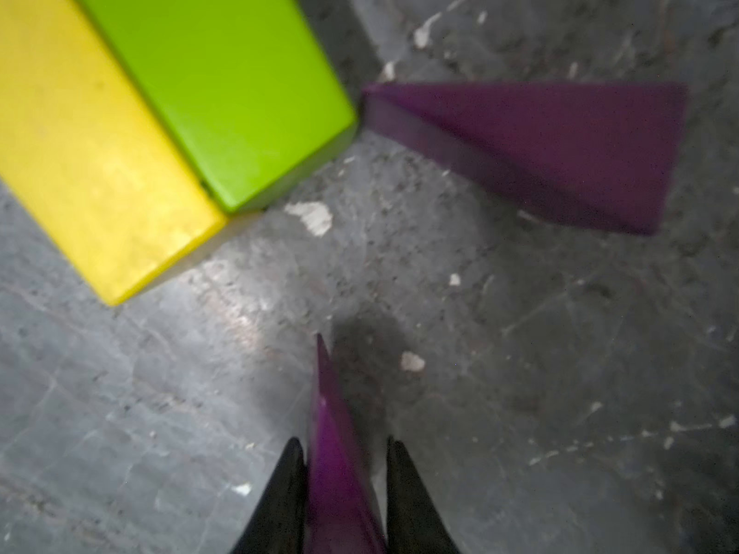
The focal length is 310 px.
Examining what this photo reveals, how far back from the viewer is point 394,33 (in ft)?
0.251

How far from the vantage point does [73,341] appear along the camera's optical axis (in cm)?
8.7

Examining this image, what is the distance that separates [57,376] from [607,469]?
0.184 m

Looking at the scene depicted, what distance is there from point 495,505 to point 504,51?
134 millimetres

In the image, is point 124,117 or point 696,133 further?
point 696,133

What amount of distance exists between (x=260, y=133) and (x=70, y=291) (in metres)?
0.078

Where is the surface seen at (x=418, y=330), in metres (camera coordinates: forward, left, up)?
(0.096, -0.015, -0.015)

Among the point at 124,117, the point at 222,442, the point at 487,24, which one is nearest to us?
the point at 124,117

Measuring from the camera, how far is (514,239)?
92 mm

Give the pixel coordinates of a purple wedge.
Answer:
[337,478]

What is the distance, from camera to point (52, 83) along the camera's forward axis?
1.88 inches

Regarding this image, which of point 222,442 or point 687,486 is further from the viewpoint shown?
point 687,486

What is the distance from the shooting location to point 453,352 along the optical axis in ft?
0.322

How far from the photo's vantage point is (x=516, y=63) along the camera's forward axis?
8.1 cm

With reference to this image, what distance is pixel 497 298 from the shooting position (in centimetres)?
9.5

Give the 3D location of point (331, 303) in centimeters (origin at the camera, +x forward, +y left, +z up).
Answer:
(9.1, 1.2, -0.7)

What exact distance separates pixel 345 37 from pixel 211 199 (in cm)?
5.1

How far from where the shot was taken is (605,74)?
0.083 metres
